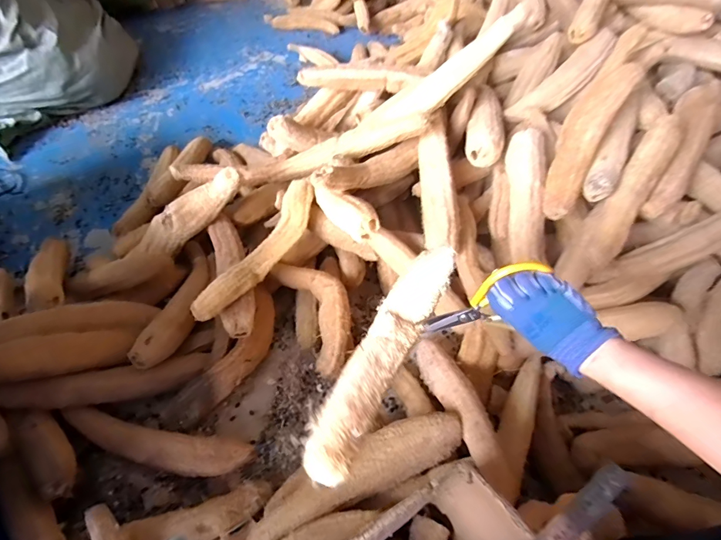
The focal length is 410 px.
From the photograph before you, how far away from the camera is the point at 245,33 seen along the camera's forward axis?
223.5cm

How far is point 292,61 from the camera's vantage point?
6.665 ft

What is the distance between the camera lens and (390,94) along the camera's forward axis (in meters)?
1.135

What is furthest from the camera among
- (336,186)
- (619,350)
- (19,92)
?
(19,92)

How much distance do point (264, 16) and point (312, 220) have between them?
2.078m

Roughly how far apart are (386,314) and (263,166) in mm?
681

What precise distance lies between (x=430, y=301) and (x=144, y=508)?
62.6 cm

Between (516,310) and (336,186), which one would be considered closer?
(516,310)

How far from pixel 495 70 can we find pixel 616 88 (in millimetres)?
511

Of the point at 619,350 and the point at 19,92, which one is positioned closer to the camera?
the point at 619,350

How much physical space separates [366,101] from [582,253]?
2.385ft

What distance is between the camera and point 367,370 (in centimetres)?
53.0

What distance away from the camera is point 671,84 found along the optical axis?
109.2cm

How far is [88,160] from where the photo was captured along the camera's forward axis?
1.422m

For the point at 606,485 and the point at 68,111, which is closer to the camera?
the point at 606,485

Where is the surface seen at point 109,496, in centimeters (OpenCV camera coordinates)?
(-44.6, 40.2, 73.3)

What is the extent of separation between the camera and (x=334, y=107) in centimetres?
112.3

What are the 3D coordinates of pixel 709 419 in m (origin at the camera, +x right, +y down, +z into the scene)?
(0.299, 0.128, 0.353)

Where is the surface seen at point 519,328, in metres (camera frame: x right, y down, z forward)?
(0.185, 0.068, 0.478)

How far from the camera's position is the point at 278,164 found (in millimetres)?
1077

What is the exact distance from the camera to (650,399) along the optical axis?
1.283 feet

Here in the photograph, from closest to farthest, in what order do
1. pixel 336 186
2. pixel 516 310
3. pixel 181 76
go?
pixel 516 310 → pixel 336 186 → pixel 181 76

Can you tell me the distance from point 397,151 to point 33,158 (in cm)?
128.2
